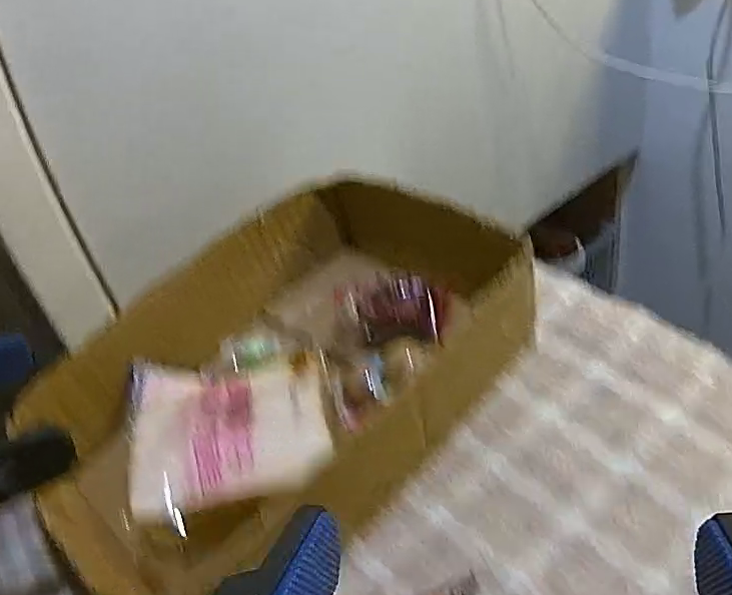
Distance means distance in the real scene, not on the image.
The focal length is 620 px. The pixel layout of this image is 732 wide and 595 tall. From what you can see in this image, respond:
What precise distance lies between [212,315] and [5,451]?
22.6 centimetres

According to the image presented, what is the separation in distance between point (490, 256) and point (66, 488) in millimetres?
270

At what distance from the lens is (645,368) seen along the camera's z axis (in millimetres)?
300

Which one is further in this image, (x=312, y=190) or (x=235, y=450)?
(x=312, y=190)

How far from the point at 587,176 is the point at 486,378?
0.459 meters

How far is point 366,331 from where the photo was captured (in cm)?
33.5

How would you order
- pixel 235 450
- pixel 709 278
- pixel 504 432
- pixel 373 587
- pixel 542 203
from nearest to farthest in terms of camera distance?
pixel 373 587 < pixel 235 450 < pixel 504 432 < pixel 542 203 < pixel 709 278

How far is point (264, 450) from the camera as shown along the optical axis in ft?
0.866

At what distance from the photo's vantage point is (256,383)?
0.305 metres

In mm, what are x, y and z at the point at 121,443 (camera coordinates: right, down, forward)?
(-148, 80, 339)

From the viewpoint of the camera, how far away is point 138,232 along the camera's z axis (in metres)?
0.376

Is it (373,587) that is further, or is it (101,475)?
(101,475)

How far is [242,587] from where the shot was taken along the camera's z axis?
9.1 cm

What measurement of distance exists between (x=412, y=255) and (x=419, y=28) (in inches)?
7.48

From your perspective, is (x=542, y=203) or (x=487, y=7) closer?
(x=487, y=7)

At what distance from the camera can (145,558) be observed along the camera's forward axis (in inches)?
10.83

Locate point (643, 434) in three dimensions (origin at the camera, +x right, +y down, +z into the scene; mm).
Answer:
(132, 65, 270)

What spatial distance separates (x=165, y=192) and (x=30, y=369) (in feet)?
0.622

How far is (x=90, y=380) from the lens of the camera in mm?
327

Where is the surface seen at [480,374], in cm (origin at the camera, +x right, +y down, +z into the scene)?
(5.6, 3.8, 29.9)

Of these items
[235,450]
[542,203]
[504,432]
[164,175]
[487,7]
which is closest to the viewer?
[235,450]

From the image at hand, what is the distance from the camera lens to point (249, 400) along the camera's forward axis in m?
0.295

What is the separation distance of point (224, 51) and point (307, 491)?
10.74 inches
